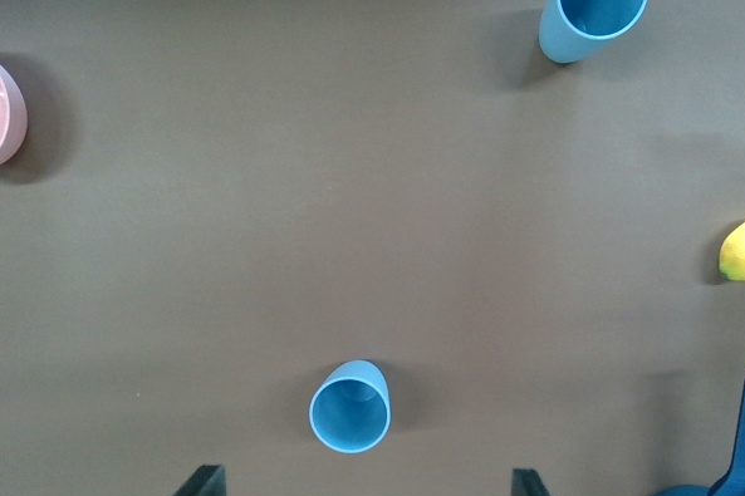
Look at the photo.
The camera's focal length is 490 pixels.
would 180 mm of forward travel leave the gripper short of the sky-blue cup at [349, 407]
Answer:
yes
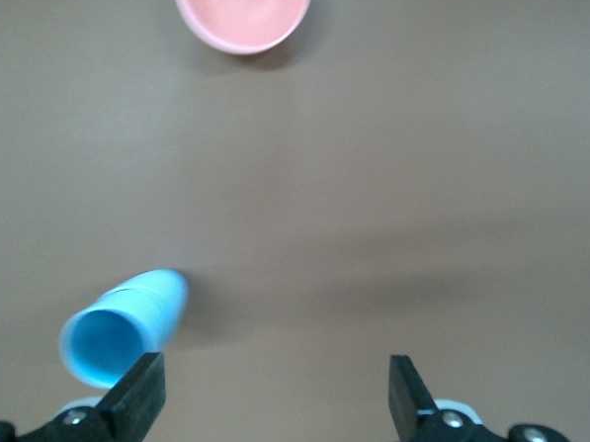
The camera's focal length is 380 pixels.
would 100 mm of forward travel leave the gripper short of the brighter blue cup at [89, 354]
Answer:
yes
